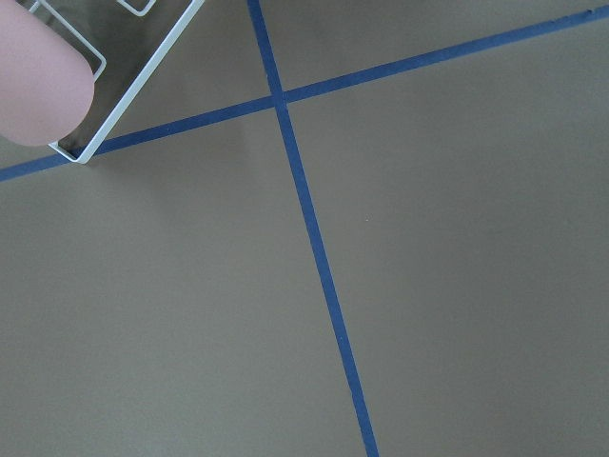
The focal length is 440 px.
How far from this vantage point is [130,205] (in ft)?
1.205

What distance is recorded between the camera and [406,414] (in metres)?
0.374

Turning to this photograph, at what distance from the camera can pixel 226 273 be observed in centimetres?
36.9

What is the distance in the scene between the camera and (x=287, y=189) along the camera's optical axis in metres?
0.367

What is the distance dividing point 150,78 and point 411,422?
0.360 metres

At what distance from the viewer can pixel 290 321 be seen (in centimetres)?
37.1

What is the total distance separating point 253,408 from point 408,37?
0.334 m

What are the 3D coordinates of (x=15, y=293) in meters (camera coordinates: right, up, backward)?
(-0.243, -0.053, -0.371)

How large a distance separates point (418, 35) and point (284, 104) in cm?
12.2

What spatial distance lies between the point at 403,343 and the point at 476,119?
0.638 feet

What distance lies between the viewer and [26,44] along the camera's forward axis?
10.11 inches

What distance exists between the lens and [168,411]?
0.375 metres

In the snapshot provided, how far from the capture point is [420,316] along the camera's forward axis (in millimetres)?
371

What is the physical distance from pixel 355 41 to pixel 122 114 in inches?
7.89

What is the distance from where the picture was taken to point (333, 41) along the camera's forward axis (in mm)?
361

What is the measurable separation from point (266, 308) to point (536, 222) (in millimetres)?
235

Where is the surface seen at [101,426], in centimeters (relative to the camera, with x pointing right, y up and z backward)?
(-17.3, -16.6, -37.5)

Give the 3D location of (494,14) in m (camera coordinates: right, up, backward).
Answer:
(0.154, 0.176, -0.360)
